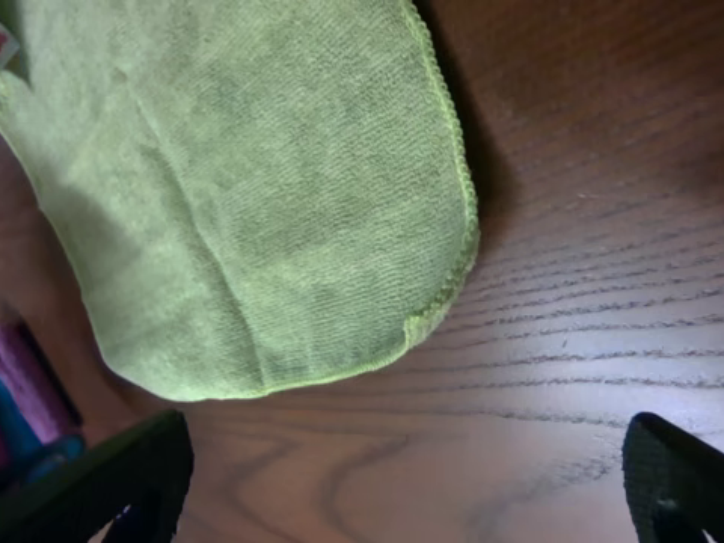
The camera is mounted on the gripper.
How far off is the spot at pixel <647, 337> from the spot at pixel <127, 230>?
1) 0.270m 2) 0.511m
1
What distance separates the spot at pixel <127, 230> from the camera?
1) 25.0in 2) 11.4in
2
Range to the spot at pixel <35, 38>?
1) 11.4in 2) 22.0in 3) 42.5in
1
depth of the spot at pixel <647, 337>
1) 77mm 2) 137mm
2
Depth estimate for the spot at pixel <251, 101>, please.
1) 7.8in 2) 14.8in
1
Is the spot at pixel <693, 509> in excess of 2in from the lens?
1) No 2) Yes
2
